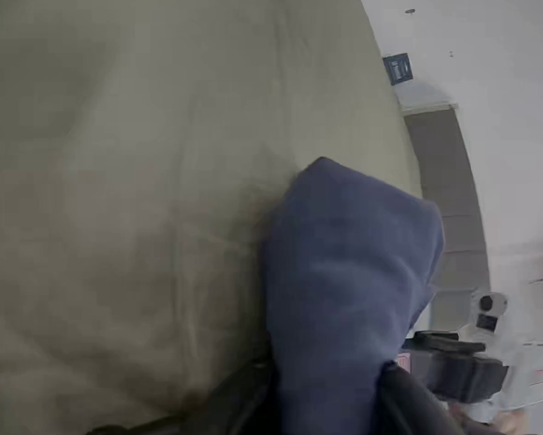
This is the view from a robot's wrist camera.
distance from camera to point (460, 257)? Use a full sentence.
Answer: Along the camera's viewing axis, point (460, 257) is 84.2 cm out.
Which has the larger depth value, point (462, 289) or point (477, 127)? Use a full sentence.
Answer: Of point (462, 289) and point (477, 127), the one with the larger depth is point (477, 127).
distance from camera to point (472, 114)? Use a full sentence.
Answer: In this image, the depth of point (472, 114) is roughly 113.7 cm.
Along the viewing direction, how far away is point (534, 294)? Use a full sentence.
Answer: Point (534, 294) lies at roughly 183.8 cm from the camera.
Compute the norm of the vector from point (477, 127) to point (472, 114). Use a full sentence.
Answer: Measured point to point, point (477, 127) and point (472, 114) are 13.5 cm apart.
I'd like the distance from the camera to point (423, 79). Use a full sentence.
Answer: From where the picture was taken, point (423, 79) is about 104.6 cm away.
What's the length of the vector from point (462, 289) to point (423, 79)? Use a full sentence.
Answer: Taking depth into account, point (462, 289) and point (423, 79) are 104.0 cm apart.
